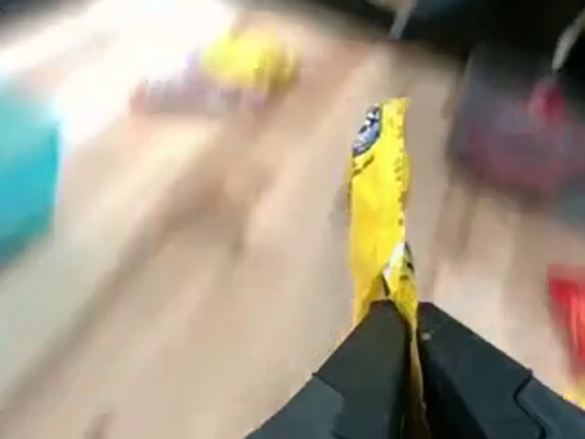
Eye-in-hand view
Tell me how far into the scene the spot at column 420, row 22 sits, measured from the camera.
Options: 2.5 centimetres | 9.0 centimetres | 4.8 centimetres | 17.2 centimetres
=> 17.2 centimetres
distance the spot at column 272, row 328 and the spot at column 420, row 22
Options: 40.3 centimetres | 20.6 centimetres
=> 20.6 centimetres
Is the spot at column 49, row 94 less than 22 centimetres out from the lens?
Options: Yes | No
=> No
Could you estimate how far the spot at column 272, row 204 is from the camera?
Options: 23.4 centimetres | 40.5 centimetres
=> 40.5 centimetres
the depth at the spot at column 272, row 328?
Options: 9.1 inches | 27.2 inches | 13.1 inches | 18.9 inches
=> 13.1 inches
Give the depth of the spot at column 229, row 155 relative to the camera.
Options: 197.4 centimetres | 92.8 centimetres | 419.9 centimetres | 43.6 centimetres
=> 43.6 centimetres
